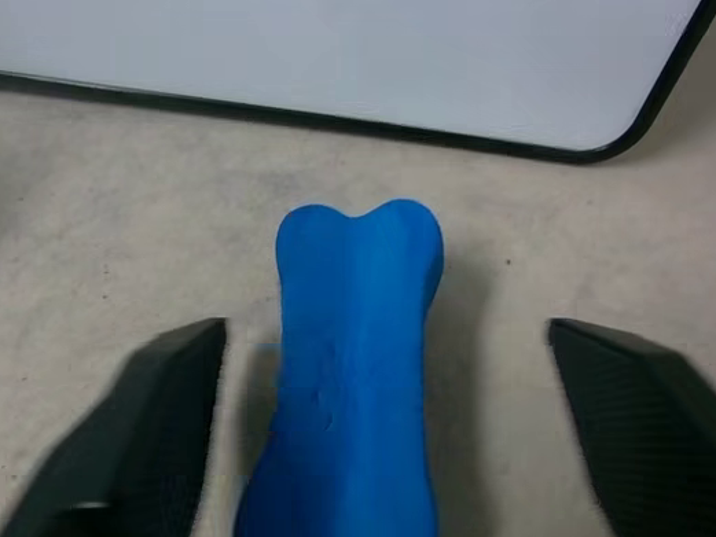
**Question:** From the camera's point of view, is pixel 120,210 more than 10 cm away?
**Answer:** yes

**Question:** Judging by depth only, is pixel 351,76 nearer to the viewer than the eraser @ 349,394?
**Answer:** no

